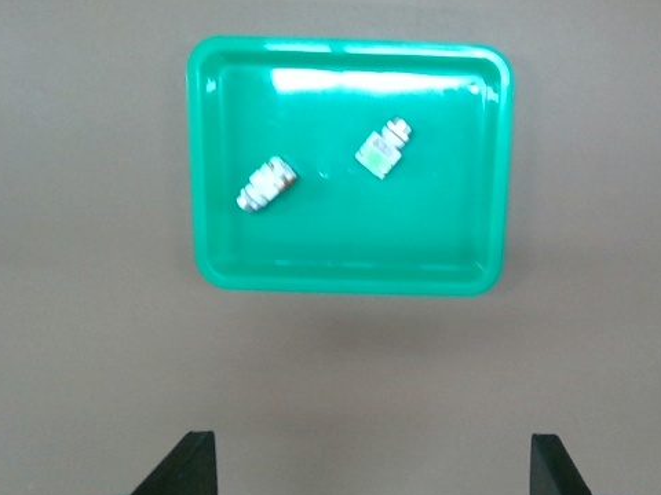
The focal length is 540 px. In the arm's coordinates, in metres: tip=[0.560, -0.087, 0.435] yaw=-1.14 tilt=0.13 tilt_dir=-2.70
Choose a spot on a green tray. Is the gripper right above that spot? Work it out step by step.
Green tray: pixel (419, 231)
Going straight down, the gripper lands at: (399, 212)
Offset right in the picture ≈ 0.021 m
Offset up in the picture ≈ -0.023 m
Picture right, in the arm's axes = (cos(yaw), sin(yaw)) = (cos(-1.14), sin(-1.14)) = (0.418, -0.909)
Picture up, in the arm's axes = (-sin(yaw), cos(yaw)) = (0.909, 0.418)
Move = offset right × picture right + offset up × picture up = 0.021 × (0.418, -0.909) + (-0.023) × (0.909, 0.418) = (-0.012, -0.029) m
Target = tip + move = (0.560, -0.087) + (-0.012, -0.029) = (0.548, -0.116) m
Length of the move = √((-0.012)² + (-0.029)²) = 0.031 m
Lined up (within 0.02 m)? 0.031 ≥ 0.02, so no
